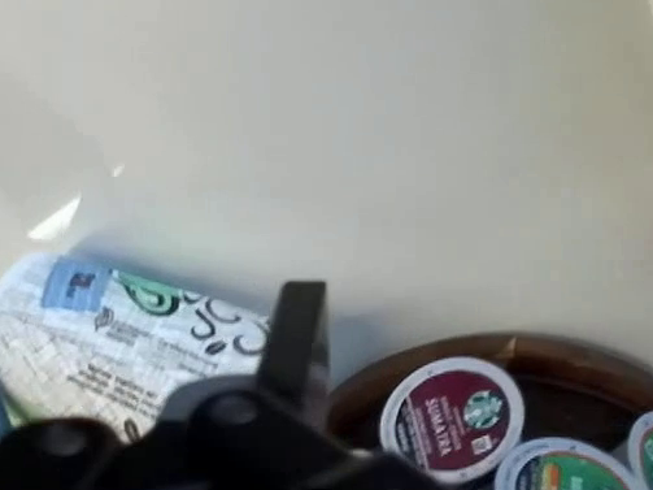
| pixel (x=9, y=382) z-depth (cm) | 35.2 |
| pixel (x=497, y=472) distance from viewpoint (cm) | 30.5 |
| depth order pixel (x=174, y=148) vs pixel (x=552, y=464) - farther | pixel (x=174, y=148) |
